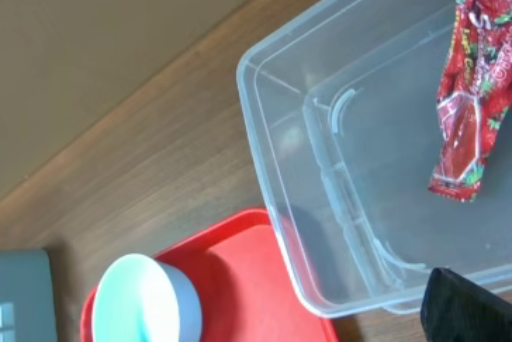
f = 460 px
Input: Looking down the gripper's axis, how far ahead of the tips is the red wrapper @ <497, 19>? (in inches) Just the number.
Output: 8.9
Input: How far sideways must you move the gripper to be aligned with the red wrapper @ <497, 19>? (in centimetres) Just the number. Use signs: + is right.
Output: +18.9
